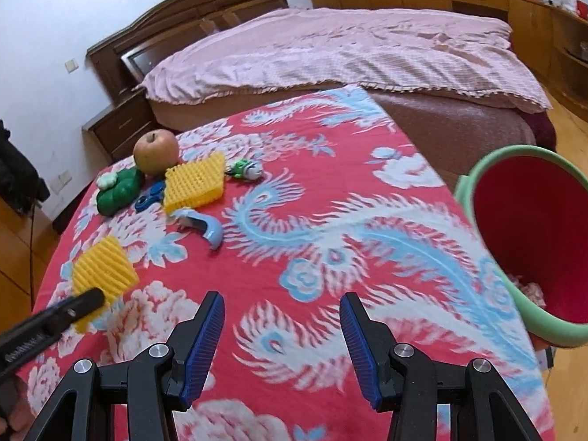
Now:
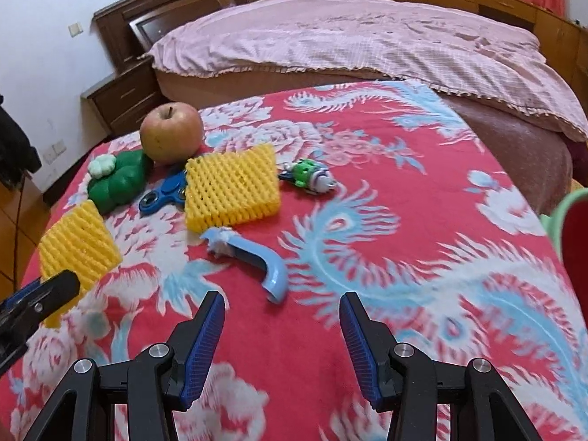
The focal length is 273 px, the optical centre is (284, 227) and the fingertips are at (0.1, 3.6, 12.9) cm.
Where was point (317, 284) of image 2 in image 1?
[241, 236]
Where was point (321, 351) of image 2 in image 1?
[240, 277]
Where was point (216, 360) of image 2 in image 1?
[176, 290]
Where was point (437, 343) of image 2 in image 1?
[321, 266]
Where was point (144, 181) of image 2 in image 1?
[138, 189]
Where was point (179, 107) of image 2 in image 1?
[160, 133]
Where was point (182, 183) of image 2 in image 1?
[163, 186]
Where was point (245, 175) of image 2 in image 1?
[203, 175]
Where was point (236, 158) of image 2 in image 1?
[198, 164]
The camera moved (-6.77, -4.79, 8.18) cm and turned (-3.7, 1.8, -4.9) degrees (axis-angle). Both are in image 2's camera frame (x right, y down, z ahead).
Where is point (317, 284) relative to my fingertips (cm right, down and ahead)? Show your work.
Match in image 1: (241, 236)
Lens distortion: small
Without the rotation = (241, 236) rotated by (3.7, -1.8, 4.9) degrees = (232, 214)
Shift in x = 232 − 317 = -85 px
Pixels from centre = 232 − 284 = -52 px
Depth = (focal length × move right − pixels from centre × move ahead) ÷ shift = (273 × (-6.77) − (-52) × 8.18) ÷ (-85) = (-1848.21 − (-425.36)) ÷ (-85) = -1422.85 ÷ (-85) = 16.7 cm
Right of the camera = (x − centre x) × depth ÷ focal length = (317 − 284) × 16.7 ÷ 273 = 2.0 cm
Down from the camera = (y − centre y) × depth ÷ focal length = (284 − 227) × 16.7 ÷ 273 = 3.5 cm
From the fingertips = (right, down, depth) − fingertips = (2.0, 3.5, 16.7) − (0.1, 3.6, 12.9) = (1.9, -0.1, 3.8) cm
Would closing now pinch that exact spot? no
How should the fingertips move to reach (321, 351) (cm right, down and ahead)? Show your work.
Match in image 1: (240, 277)
Lens distortion: too large to triangulate
Depth by eye ≈ 14.2 cm
Right of the camera ≈ 2.1 cm
Down from the camera ≈ 7.0 cm
From the fingertips = (right, down, depth) − fingertips = (2.1, 7.0, 14.2) − (0.1, 3.6, 12.9) = (2.0, 3.4, 1.3) cm
Would closing now pinch that exact spot? no
